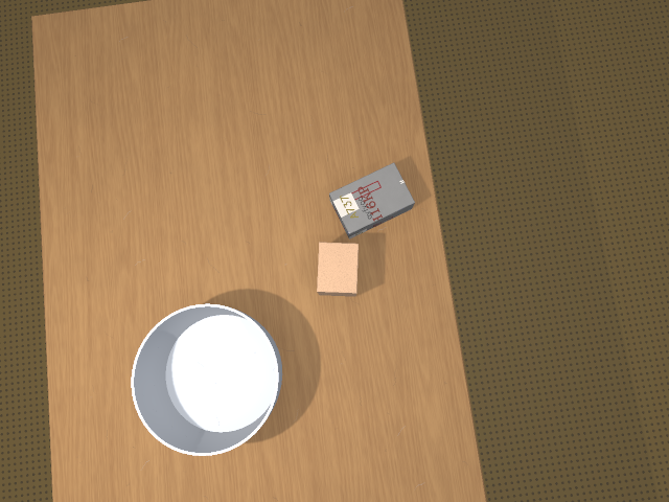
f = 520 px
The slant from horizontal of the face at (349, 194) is 0°.
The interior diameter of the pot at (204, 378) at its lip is 16.9 cm.
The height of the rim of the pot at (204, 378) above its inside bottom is 9.1 cm.
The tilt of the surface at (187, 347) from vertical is 90°.
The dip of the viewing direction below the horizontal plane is 81°.
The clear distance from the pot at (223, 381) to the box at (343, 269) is 8.0 cm.
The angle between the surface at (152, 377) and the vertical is 5°.
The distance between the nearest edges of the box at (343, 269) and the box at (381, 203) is 1.6 cm.
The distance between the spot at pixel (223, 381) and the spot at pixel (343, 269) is 22.7 cm.
